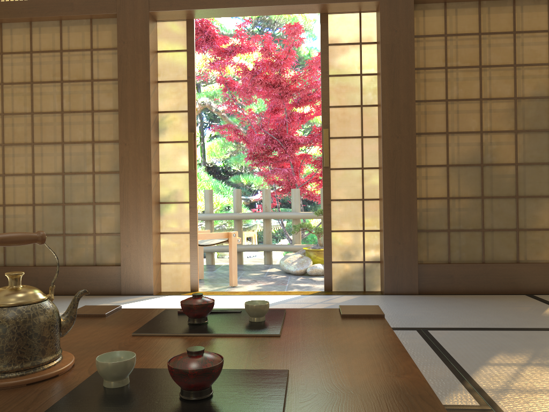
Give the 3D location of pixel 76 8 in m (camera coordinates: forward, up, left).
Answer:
(3.78, 1.57, 1.57)

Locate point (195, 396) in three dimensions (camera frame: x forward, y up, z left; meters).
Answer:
(0.82, -0.33, 0.14)

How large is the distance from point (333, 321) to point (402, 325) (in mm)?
1405

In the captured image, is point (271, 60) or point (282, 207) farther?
point (282, 207)

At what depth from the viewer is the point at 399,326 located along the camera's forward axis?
2.65 m

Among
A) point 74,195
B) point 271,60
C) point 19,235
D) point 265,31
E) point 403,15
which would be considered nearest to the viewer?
point 19,235

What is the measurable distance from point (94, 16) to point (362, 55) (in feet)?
7.11

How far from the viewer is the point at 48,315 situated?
1.00 m

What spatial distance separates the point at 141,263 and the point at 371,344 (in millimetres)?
2879

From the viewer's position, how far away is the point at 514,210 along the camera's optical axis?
3617 millimetres

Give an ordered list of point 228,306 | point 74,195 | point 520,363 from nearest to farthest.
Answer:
point 520,363 → point 228,306 → point 74,195

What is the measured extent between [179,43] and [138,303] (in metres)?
2.11

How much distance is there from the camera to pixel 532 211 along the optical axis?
361 centimetres

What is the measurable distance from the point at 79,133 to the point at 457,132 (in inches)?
118

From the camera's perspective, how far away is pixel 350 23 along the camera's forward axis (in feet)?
12.5

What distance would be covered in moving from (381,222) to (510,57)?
1593 millimetres

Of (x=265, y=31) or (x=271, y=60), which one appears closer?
(x=271, y=60)

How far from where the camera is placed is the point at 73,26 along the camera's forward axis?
387cm

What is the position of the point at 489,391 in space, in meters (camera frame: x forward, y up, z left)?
(1.71, -0.67, -0.77)

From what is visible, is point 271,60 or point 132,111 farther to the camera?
point 271,60

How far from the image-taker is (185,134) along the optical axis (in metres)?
3.92

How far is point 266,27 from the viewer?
1002cm

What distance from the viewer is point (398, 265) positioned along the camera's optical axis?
359cm
